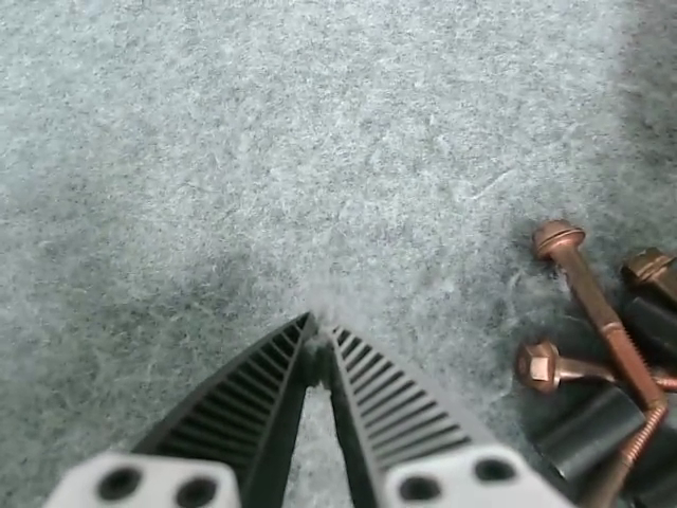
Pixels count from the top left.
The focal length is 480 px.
1. How much more remote from the camera is the point at (657,306) than the point at (462,434)? (Unit: cm) Return JSON.
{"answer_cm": 9.3}
2. How much more remote from the camera is the point at (572,421) than the point at (406,432)? (Unit: cm) Return JSON.
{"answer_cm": 7.6}
3. How much more remote from the camera is the point at (164,200) than the point at (51,372)? (Unit: cm) Return JSON.
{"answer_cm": 3.0}
4. Give the depth of the point at (654,218) relative to the camera. (Unit: cm) Return JSON.
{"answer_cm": 20.2}
5. What's the spatial distance between the point at (51,372) and the point at (164,200)? (Unit: cm) Return JSON.
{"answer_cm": 8.3}
6. The point at (406,432) is how far from the point at (657,306)? (Unit: cm) Return JSON.
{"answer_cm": 14.0}
